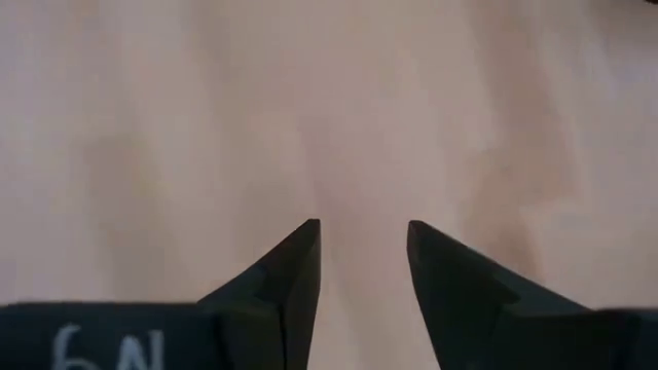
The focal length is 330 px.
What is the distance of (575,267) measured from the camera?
237 mm

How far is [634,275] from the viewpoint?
24.1 cm

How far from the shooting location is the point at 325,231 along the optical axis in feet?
0.729

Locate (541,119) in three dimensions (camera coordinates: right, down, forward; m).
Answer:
(0.157, -0.046, 0.242)

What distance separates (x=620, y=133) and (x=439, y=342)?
10.43 inches

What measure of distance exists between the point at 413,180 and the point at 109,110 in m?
0.207

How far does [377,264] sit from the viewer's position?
0.735 feet

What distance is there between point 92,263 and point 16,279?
0.044 meters

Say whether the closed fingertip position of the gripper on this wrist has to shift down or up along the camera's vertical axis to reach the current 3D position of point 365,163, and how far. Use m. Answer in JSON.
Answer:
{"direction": "up", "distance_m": 0.032}

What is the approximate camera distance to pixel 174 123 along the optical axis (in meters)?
0.217

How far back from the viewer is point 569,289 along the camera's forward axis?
236 mm

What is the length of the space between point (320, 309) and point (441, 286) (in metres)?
0.155

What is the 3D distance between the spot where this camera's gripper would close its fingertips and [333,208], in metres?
0.115

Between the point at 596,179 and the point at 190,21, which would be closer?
the point at 190,21

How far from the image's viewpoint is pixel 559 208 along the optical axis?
239 millimetres

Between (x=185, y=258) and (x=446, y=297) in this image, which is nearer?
(x=446, y=297)

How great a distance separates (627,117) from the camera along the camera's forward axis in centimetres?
24.8

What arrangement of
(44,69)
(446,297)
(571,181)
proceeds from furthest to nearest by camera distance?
(571,181) → (44,69) → (446,297)

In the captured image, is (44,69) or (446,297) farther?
(44,69)

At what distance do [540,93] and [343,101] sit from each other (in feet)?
0.480

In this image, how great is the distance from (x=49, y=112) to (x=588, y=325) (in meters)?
0.277

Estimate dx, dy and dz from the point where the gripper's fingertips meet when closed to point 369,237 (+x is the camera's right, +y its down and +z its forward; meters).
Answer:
(0.018, 0.018, 0.115)

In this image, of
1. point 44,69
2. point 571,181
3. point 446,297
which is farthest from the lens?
point 571,181

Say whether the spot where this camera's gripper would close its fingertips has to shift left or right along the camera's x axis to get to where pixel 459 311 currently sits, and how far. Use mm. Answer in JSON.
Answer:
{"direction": "right", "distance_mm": 18}

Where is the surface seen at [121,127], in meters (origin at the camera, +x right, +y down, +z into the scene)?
(-0.133, -0.036, 0.214)

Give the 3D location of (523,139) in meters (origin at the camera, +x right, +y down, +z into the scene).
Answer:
(0.142, -0.032, 0.239)

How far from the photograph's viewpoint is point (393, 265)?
22.5 centimetres
